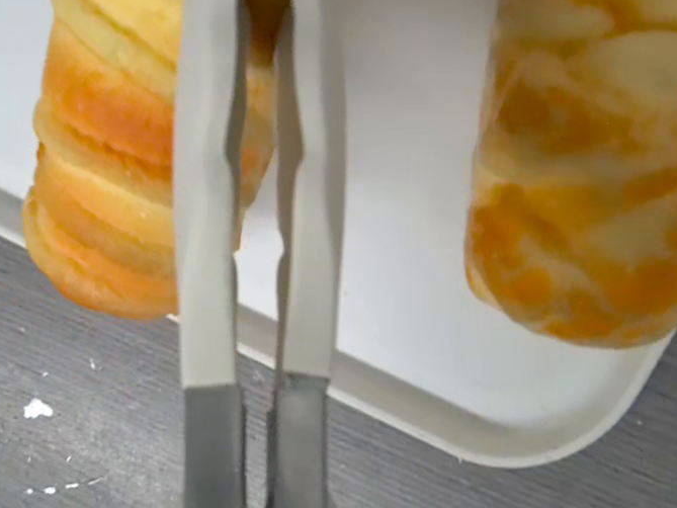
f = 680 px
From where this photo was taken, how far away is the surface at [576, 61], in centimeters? 15.7 centimeters from the camera.
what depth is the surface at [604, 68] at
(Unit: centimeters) About 15.5 centimeters.
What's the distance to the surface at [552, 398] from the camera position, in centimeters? About 20.4 centimeters.
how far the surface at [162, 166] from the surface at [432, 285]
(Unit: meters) ~0.095 meters
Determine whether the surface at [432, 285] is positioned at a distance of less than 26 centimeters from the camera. Yep
